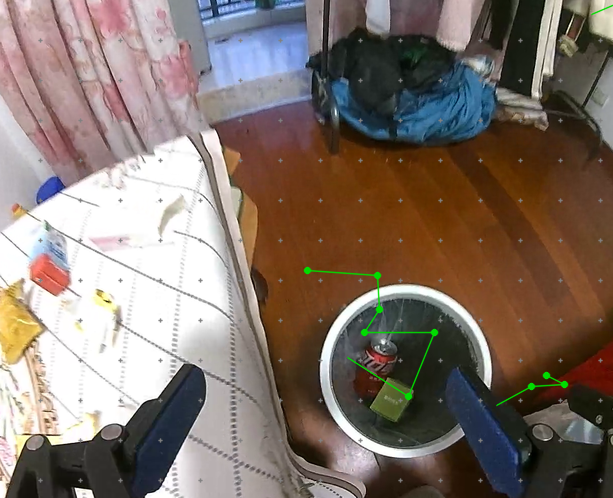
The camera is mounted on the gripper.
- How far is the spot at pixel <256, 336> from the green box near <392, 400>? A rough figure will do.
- Around 32 centimetres.
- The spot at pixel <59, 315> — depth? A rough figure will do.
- Around 27 centimetres.
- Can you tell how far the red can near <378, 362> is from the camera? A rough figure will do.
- Around 55 centimetres.
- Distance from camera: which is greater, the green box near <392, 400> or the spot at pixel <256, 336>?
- The green box near <392, 400>.
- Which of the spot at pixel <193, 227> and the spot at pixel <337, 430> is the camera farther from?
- The spot at pixel <337, 430>.
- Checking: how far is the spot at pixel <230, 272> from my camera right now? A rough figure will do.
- Around 32 centimetres.
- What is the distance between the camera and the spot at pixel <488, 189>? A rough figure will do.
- Around 90 centimetres.
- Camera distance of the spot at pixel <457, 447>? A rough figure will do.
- Around 52 centimetres.
